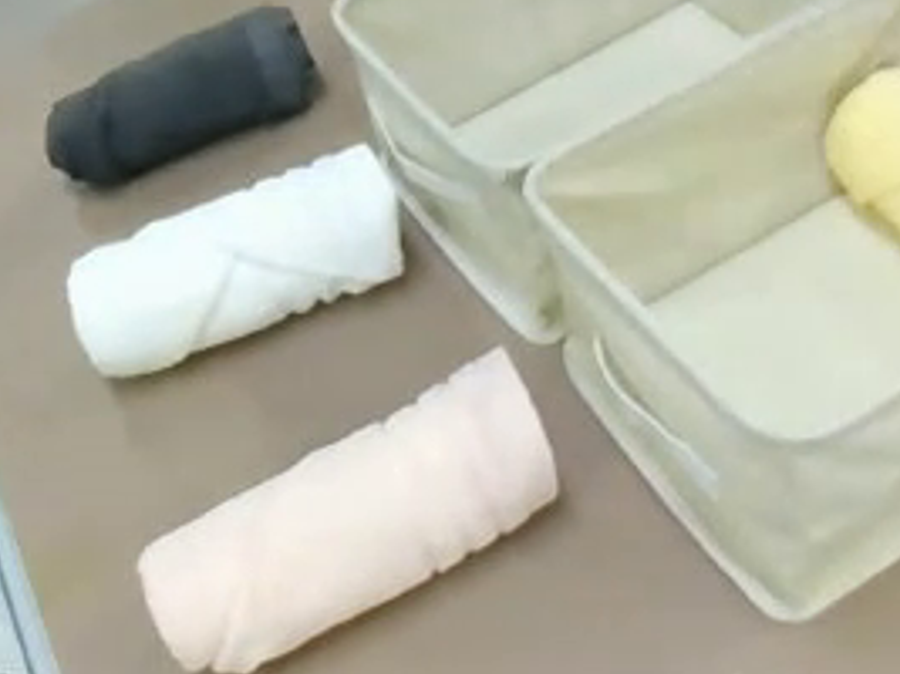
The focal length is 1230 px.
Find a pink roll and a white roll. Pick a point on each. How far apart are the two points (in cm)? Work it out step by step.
Pink roll: pixel (389, 507), depth ~ 59.0 cm
White roll: pixel (298, 240), depth ~ 73.1 cm
Offset in the image plane ~ 15.3 cm
Depth offset = 73.1 - 59.0 = 14.1 cm
Distance = sqrt(offset in the image plane**2 + depth offset**2) = sqrt(15.3**2 + 14.1**2) = 20.8 cm
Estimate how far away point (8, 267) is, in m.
0.899
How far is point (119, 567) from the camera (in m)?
0.699
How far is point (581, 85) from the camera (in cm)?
83.2
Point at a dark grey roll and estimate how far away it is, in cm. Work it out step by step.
Position in the image: (230, 79)
Edges: (48, 155), (307, 48)
Apparent size = sqrt((307 - 48)**2 + (155 - 48)**2) = 280 px
Real size ~ 20.8 cm
Distance = focal length * real size / apparent size = 1230 * 20.8 / 280 = 91.4 cm
